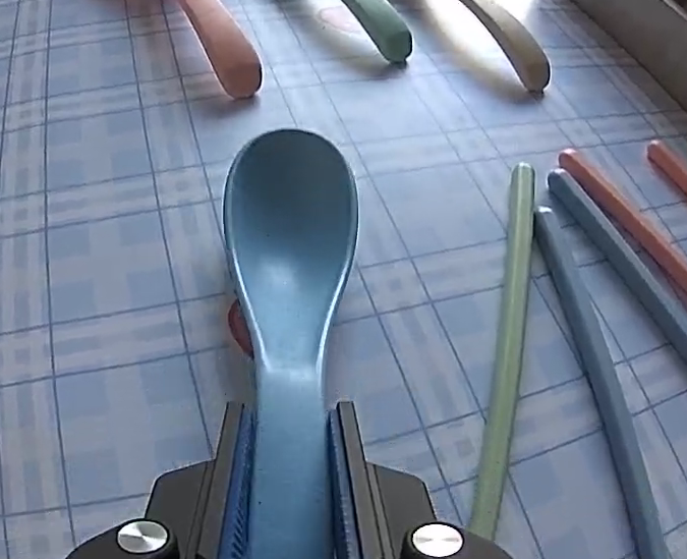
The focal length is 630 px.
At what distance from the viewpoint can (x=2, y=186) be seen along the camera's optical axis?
178mm

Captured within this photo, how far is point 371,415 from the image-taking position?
0.151 meters

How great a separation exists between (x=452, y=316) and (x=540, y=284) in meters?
0.033

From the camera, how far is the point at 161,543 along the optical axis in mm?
77

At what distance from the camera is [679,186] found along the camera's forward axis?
22.1 centimetres

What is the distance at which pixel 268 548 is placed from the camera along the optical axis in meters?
0.100

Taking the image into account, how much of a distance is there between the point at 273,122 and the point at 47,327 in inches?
4.11

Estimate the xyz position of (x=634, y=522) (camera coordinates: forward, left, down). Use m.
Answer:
(0.140, -0.075, 0.062)

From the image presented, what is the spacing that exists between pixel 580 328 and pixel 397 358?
55 millimetres

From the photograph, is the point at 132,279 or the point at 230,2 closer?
the point at 132,279

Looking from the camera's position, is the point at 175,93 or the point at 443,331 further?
the point at 175,93

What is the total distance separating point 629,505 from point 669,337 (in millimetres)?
59

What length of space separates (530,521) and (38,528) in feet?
0.376

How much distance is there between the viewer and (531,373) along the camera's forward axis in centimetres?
16.4

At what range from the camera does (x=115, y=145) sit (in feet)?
0.639

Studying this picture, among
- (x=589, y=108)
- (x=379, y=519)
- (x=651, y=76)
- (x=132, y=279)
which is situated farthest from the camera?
(x=651, y=76)

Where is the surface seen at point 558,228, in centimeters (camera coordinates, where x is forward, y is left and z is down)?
(19.1, -6.8, -1.6)

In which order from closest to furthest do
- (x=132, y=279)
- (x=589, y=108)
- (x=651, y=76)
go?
(x=132, y=279), (x=589, y=108), (x=651, y=76)

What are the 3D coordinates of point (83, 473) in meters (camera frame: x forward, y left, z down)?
(0.131, 0.059, 0.046)

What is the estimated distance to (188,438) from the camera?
141 millimetres

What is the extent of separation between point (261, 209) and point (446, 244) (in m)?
0.057

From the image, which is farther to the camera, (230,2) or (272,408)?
(230,2)

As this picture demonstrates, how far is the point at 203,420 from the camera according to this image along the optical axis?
0.473ft
